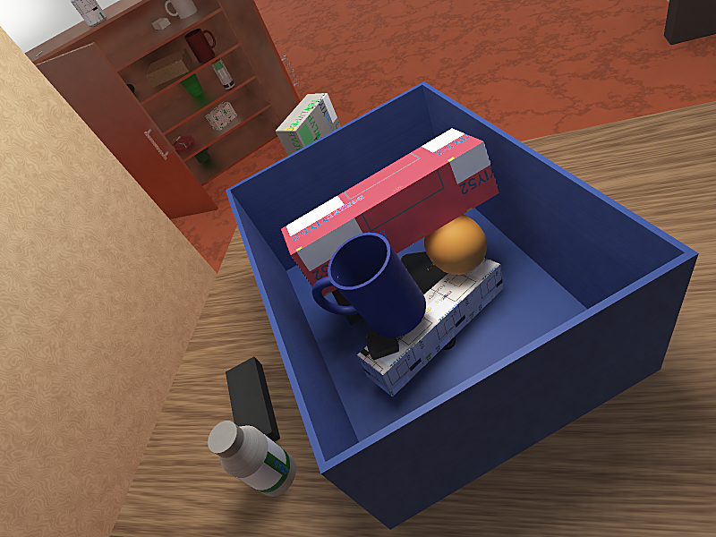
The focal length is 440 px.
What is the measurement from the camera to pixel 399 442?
31.0 centimetres

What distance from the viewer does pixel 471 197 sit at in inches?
18.55

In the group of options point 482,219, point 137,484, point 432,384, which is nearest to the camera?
point 432,384

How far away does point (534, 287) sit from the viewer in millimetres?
527

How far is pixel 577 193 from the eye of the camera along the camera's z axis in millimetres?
392

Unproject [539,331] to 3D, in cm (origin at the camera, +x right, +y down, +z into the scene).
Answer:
(20.0, 7.0, 48.9)

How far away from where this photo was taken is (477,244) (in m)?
0.474

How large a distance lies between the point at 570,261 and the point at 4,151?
792mm

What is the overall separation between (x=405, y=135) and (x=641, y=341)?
1.298 feet

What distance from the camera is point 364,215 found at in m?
0.444

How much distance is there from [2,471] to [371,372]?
0.542 m

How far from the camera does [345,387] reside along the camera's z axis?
52.4cm

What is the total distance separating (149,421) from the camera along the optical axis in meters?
0.849

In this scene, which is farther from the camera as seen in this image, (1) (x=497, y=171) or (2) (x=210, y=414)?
(2) (x=210, y=414)

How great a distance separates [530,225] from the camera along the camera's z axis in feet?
1.675

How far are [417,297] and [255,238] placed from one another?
0.759 feet

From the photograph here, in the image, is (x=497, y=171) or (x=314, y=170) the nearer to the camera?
(x=497, y=171)

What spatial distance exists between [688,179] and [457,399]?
0.476m

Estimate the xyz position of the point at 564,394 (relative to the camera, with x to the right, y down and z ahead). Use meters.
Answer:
(0.173, 0.106, 0.372)

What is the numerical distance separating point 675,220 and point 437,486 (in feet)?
1.371

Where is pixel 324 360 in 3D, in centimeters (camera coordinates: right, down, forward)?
(-4.2, 11.6, 55.9)

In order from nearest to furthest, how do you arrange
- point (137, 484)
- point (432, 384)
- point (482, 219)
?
point (432, 384) → point (137, 484) → point (482, 219)
